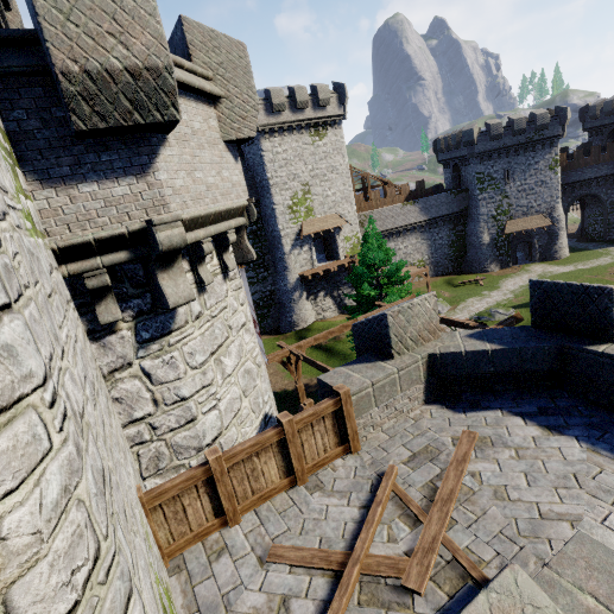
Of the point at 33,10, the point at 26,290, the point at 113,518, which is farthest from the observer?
the point at 33,10

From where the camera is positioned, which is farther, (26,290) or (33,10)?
(33,10)

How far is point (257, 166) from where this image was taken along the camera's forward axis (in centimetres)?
3634

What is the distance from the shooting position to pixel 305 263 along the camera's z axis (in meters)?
39.1

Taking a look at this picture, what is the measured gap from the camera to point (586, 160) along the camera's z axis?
46971mm

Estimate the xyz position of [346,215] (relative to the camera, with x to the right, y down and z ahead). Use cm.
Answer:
(417, -989, 4073)

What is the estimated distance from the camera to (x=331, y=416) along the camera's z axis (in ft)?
21.2

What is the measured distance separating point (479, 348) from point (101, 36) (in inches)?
293

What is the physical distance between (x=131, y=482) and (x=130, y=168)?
4201 mm

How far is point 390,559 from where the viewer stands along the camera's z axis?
4740 mm

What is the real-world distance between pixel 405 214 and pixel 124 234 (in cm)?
4390

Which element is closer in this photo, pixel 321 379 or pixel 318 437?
pixel 318 437

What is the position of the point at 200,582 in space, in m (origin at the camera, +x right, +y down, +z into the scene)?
(-1.39, 3.55, 4.99)

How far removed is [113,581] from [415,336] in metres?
6.32

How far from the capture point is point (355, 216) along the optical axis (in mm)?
41393

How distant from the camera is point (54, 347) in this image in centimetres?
270

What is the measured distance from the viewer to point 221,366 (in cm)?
755

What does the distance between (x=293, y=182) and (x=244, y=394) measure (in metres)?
32.0

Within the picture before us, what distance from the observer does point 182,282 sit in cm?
603

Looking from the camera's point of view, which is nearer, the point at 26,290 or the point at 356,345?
the point at 26,290

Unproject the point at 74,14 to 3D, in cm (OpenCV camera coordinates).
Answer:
(-265, -332, 414)

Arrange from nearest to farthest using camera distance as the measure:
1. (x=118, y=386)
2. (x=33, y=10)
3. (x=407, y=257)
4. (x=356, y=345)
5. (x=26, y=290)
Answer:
(x=26, y=290)
(x=33, y=10)
(x=118, y=386)
(x=356, y=345)
(x=407, y=257)

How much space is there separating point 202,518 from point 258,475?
960mm
